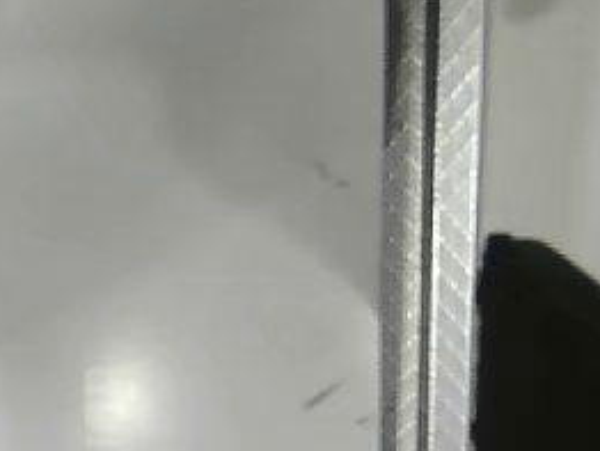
What's the distance from my viewpoint to the spot at <250, 136>?
(a) 0.118 m
(b) 0.621 m
(c) 0.357 m
(d) 0.205 m
Answer:
(a)
How much greater is the camera distance to the spot at <443, 138> than to the spot at <138, 120>?
(a) 0.034 m
(b) 0.016 m
Answer:
(a)
What's the depth of the spot at <445, 46> in this frame?
(a) 0.297 m
(b) 0.145 m
Answer:
(b)
What's the distance from my viewpoint to the spot at <509, 268>?
(a) 0.204 m
(b) 0.114 m
(c) 0.063 m
Answer:
(b)
Estimate how far from the lens the spot at <227, 303> is.
(a) 0.337 m
(b) 0.208 m
(c) 0.128 m
(d) 0.545 m
Answer:
(c)
What is the depth value of the spot at <138, 424>?
(a) 0.256 m
(b) 0.138 m
Answer:
(b)
